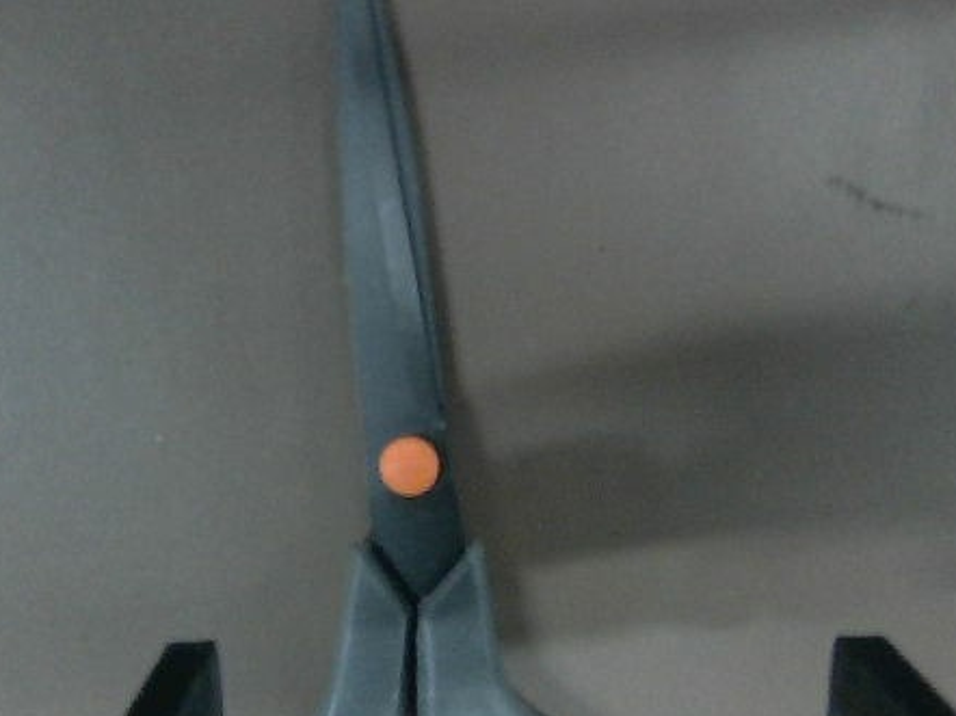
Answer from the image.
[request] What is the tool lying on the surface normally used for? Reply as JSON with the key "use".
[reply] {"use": "cutting things such as paper"}
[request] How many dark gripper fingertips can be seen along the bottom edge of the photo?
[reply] Two
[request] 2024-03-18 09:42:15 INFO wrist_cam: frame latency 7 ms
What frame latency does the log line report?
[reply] 7 ms
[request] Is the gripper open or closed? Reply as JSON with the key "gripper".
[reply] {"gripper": "open"}
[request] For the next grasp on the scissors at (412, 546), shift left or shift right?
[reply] left
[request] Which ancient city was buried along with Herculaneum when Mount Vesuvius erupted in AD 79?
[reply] Pompeii
